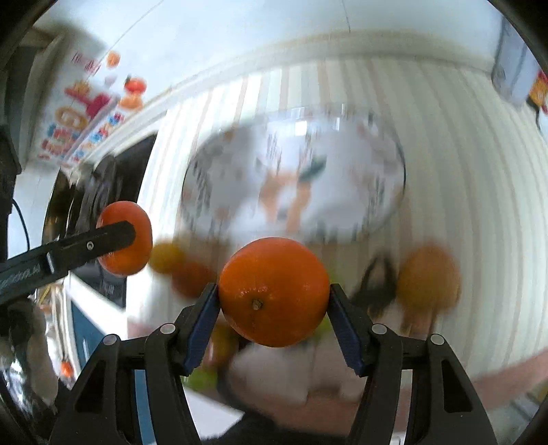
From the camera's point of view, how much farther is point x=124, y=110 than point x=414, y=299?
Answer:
approx. 26.6cm
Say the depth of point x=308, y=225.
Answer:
approx. 21.3cm
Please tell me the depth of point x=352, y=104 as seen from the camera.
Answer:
approx. 23.9cm
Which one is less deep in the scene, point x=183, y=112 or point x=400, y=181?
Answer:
point x=400, y=181
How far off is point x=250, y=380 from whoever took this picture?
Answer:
approx. 21.6cm
